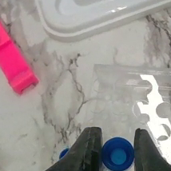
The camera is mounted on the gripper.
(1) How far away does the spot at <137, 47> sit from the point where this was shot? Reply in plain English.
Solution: Close to 13.8 in.
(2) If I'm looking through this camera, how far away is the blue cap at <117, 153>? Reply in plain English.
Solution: Its depth is about 5.0 in.
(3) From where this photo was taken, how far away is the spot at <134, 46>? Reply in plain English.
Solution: Somewhere near 13.8 in.
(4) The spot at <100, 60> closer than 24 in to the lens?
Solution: yes
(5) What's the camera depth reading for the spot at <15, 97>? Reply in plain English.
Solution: Its depth is about 14.0 in.
